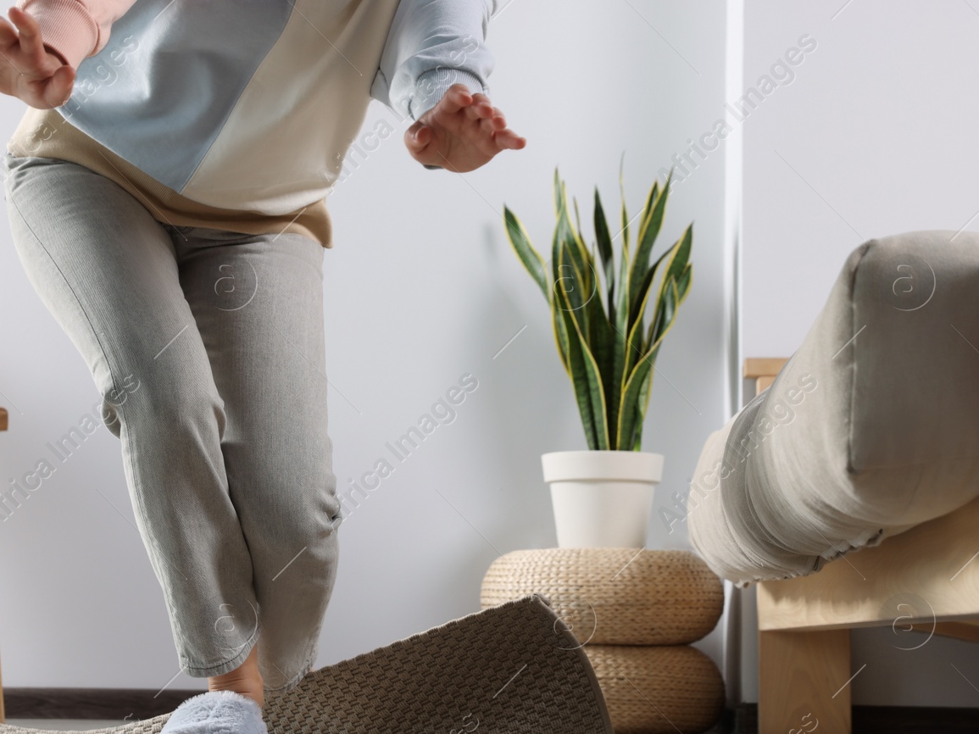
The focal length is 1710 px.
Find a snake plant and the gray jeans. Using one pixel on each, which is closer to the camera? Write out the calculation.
Snake plant: at (609, 309), depth ≈ 309.7 cm
Gray jeans: at (202, 404), depth ≈ 195.6 cm
Compare the depths: 195.6 < 309.7
Answer: gray jeans
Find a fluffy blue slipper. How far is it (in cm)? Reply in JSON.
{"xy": [213, 728], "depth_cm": 193.7}
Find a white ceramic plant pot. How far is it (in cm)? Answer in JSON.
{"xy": [602, 497], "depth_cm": 297.0}
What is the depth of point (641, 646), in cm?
285.3
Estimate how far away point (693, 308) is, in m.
3.224
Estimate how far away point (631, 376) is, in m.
3.029
